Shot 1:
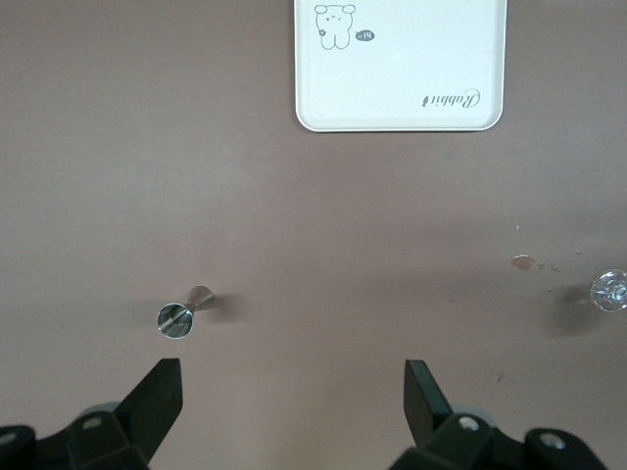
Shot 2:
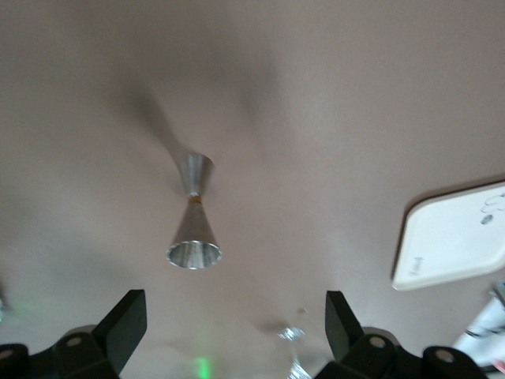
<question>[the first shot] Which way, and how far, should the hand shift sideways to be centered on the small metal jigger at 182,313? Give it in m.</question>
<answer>0.169m left</answer>
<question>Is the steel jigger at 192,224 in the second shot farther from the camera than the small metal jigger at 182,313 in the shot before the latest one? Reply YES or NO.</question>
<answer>NO</answer>
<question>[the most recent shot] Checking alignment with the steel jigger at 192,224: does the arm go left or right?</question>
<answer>left</answer>
